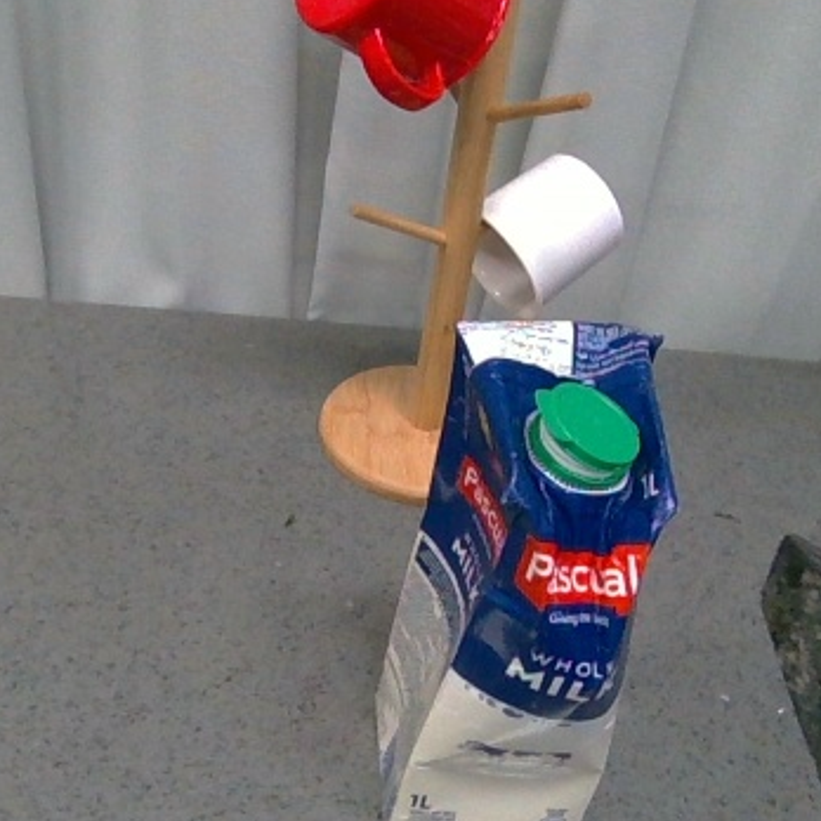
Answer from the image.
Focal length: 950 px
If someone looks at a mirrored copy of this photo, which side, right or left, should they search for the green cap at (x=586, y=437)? left
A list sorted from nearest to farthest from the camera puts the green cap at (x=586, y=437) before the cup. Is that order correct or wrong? correct
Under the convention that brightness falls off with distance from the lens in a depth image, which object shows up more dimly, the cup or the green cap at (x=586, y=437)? the cup
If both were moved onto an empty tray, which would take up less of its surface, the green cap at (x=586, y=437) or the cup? the green cap
